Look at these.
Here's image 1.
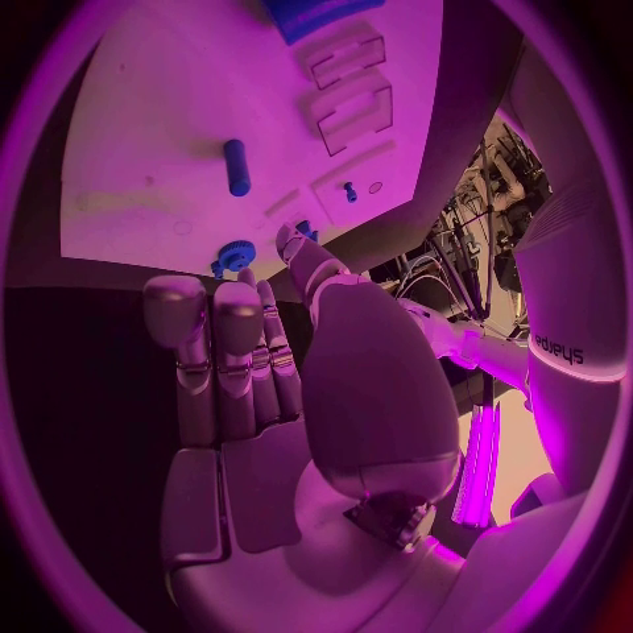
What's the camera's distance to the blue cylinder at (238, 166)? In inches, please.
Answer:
approximately 4.0 in
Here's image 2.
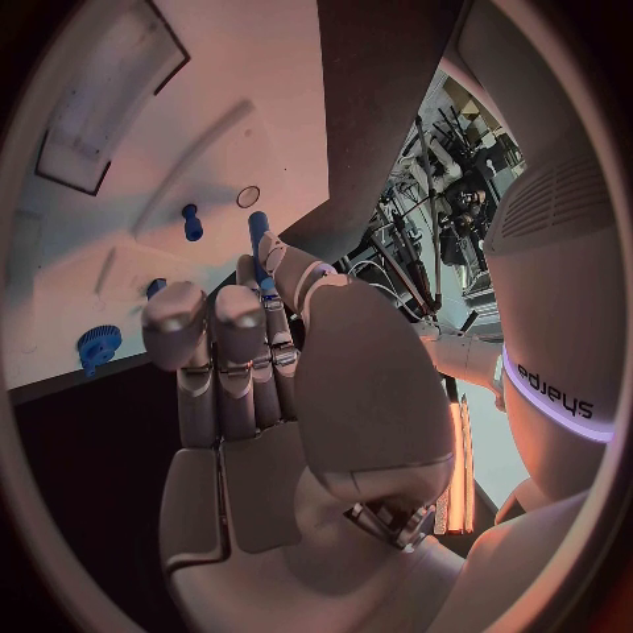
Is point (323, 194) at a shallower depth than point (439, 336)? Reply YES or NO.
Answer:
YES
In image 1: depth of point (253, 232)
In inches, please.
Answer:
approximately 9.5 in
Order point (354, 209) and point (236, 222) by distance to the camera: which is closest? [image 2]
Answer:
point (236, 222)
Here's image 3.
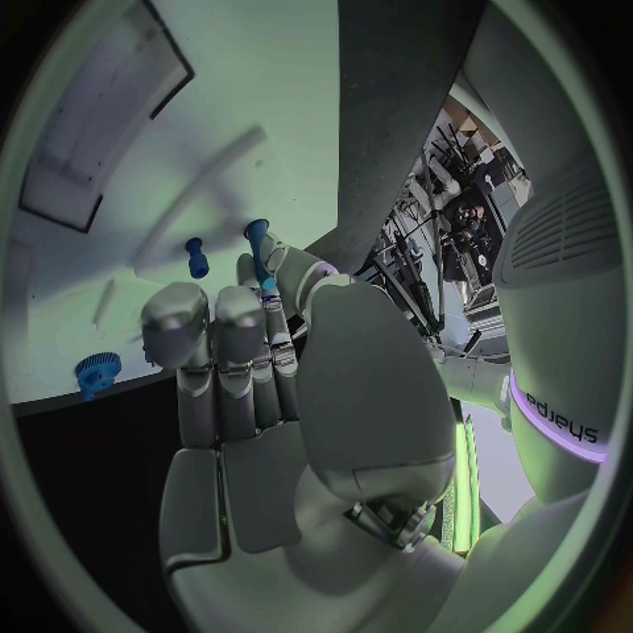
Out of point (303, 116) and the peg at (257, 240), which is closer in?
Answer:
point (303, 116)
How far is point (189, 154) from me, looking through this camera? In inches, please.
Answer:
approximately 2.3 in
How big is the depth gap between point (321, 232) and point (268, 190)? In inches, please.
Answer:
approximately 4.4 in
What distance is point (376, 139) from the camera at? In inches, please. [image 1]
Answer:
approximately 5.9 in
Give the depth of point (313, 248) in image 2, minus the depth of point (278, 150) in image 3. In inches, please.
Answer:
11.6 in
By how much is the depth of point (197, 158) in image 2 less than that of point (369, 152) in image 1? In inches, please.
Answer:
3.5 in
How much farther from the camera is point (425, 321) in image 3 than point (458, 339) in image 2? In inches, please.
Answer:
9.3 in
